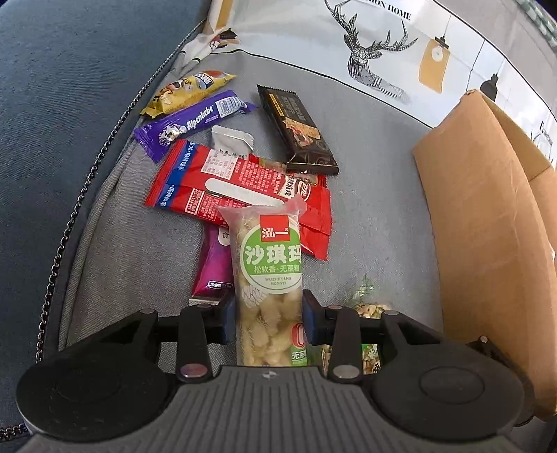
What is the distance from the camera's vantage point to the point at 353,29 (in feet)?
1.08

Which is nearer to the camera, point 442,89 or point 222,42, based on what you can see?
point 222,42

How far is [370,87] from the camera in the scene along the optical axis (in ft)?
1.11

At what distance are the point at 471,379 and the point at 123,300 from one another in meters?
0.18

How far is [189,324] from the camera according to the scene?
0.08m

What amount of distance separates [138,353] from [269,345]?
0.08m

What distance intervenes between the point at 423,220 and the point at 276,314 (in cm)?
21.1

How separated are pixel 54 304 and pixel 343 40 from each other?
0.52 meters

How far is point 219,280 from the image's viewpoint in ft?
0.54

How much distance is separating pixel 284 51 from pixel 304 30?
0.07 metres

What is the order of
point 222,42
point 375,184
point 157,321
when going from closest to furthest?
1. point 157,321
2. point 375,184
3. point 222,42

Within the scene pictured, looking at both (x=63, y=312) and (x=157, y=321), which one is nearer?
(x=157, y=321)

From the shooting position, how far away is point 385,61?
367mm

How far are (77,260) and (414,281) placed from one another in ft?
0.92

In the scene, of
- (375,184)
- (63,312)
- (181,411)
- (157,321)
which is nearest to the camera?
(181,411)

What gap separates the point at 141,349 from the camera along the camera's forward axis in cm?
6.5

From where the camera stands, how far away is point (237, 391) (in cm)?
5.4

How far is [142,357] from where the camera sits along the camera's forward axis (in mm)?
62

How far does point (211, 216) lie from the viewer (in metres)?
0.18

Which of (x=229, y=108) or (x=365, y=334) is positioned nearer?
(x=365, y=334)

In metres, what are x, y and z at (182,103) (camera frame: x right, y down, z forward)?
(-0.086, -0.125, 0.218)

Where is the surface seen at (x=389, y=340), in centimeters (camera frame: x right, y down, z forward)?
(3.9, 3.6, 7.5)

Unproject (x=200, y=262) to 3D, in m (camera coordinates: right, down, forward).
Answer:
(-0.048, 0.020, 0.171)
